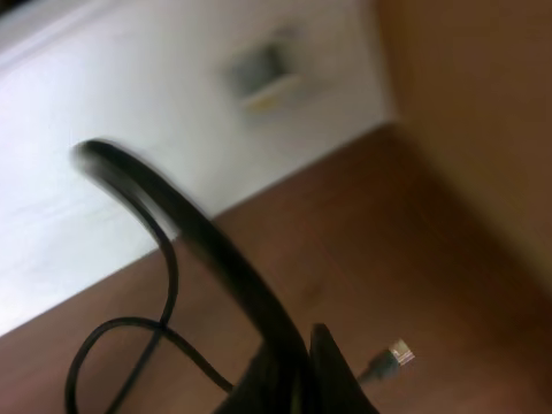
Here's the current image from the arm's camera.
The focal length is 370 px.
the spot at pixel (165,289) distance from lens: 0.643 m
the metal-tipped plug @ (398,355) distance from lens: 0.456 m
depth diff the spot at pixel (45,235) - the spot at pixel (129,54): 0.130 m
the spot at pixel (117,20) / the metal-tipped plug @ (398,355) distance: 0.521 m
estimated depth of the spot at pixel (59,235): 0.605 m
the spot at pixel (117,20) z distance from camera: 0.436 m
